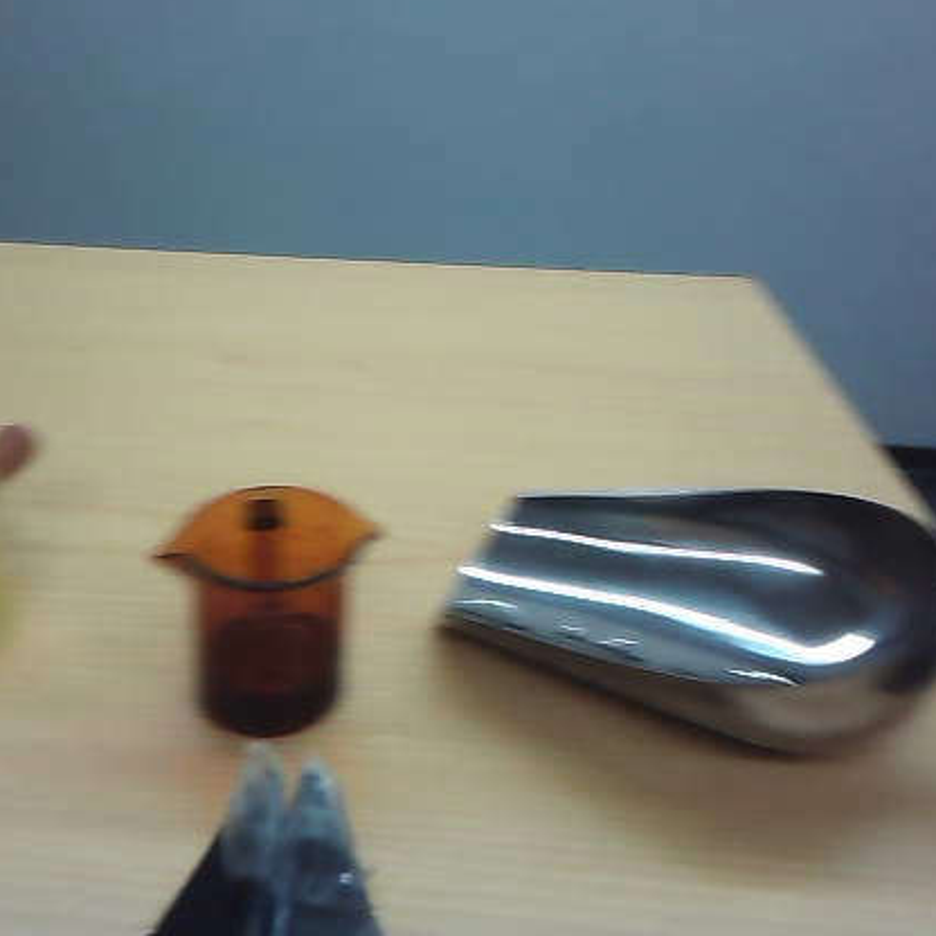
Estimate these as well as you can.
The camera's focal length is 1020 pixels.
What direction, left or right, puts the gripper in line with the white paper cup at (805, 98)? No white paper cup in this image.
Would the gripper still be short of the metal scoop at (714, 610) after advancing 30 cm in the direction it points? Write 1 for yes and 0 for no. 0
